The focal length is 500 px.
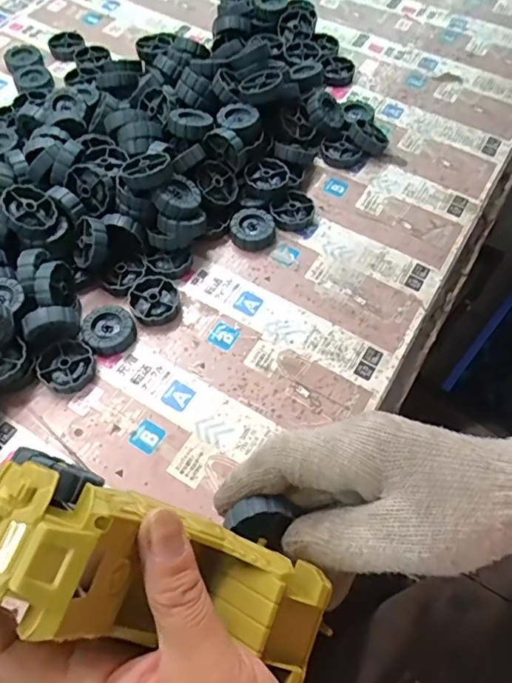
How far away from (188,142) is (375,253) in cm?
18.8

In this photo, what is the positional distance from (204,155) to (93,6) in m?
0.363

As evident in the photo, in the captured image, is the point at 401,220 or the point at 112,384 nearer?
the point at 112,384

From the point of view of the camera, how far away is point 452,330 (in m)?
1.035

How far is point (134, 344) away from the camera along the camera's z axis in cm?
38.4

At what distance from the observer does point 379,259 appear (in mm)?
425

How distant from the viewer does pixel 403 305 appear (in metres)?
0.404

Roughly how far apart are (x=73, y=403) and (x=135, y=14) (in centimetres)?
50.2

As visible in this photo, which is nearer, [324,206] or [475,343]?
[324,206]

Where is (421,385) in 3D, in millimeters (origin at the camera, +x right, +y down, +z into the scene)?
(169, 45, 510)

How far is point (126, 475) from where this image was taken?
0.333 meters

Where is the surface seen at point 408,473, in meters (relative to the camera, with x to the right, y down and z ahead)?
(0.071, 0.062, 0.233)

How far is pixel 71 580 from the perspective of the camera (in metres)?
0.177

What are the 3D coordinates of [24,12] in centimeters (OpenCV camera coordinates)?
(-28.1, -39.7, 60.4)

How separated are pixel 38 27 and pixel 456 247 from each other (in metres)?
0.540

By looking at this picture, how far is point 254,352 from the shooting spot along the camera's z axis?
14.99 inches

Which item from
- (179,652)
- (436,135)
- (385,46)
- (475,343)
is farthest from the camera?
(475,343)

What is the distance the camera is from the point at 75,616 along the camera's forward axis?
180 millimetres

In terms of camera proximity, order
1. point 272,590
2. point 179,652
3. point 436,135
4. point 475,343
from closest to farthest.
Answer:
point 179,652
point 272,590
point 436,135
point 475,343

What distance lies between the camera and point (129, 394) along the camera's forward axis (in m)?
0.363

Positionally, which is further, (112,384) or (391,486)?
(112,384)

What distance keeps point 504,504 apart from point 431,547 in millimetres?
39

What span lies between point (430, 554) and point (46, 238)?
13.36 inches
